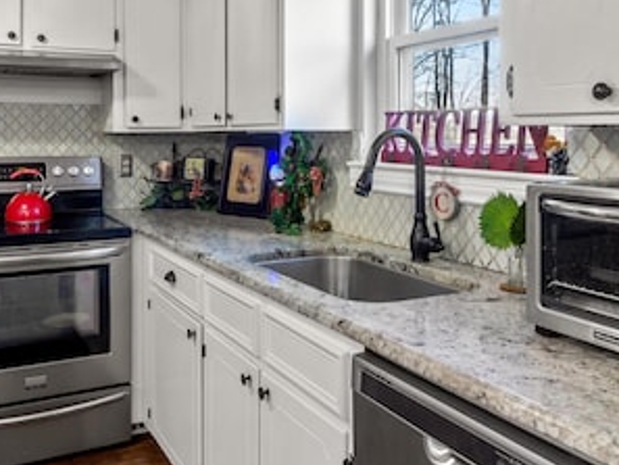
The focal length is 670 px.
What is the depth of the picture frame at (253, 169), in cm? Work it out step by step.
Edges: (255, 133), (245, 216)
Physical span ≈ 38.8 cm
Span in pixels = √((255 - 245)² + (216 - 133)²) = 84 px
Distance from the camera = focal length · physical span / span in pixels = 670 · 38.8 / 84 = 309.5 cm
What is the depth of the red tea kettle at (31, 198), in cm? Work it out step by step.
Edges: (27, 166), (27, 228)
Physical span ≈ 27.7 cm
Span in pixels = 228 - 166 = 62 px
Distance from the camera = focal length · physical span / span in pixels = 670 · 27.7 / 62 = 299.3 cm
